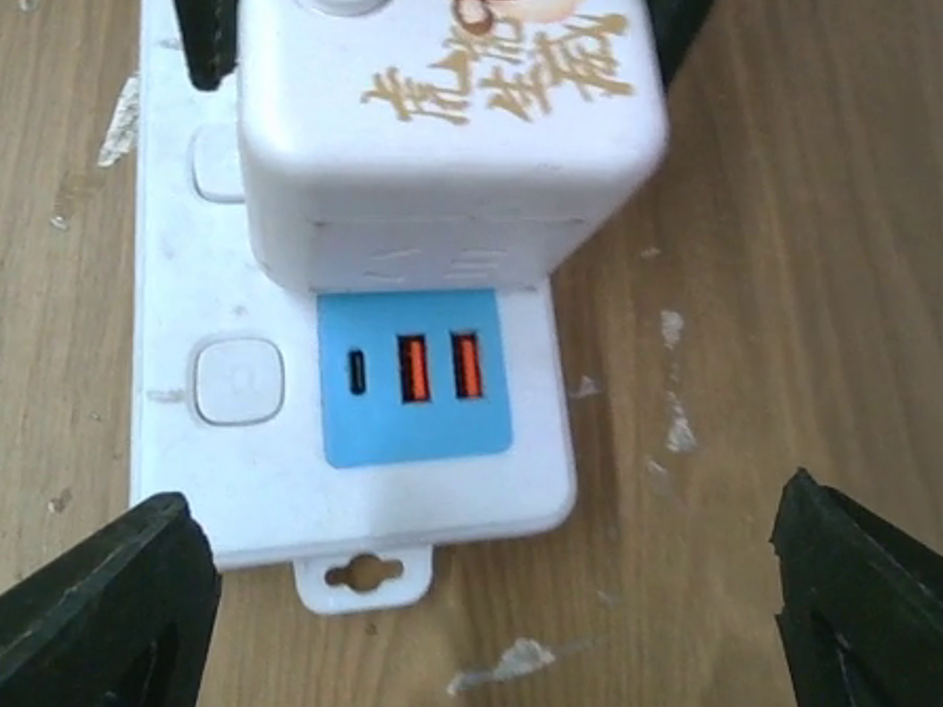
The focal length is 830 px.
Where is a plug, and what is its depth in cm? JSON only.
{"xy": [446, 41], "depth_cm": 10.6}
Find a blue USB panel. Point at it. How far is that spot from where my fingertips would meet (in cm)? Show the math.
Where the fingertips would meet: pixel (494, 538), depth ≈ 9.6 cm
Blue USB panel: pixel (414, 374), depth ≈ 15.2 cm
Ahead = object depth - fingertip depth = 15.2 - 9.6 = 5.6 cm
Right of the fingertips ≈ -1.4 cm
Down from the fingertips ≈ -1.1 cm
Total distance = √(ahead² + right² + down²) = √(5.6² + (-1.4)² + (-1.1)²) = 5.9 cm
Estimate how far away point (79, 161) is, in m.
0.19
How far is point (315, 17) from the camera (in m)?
0.10
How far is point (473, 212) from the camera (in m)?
0.11
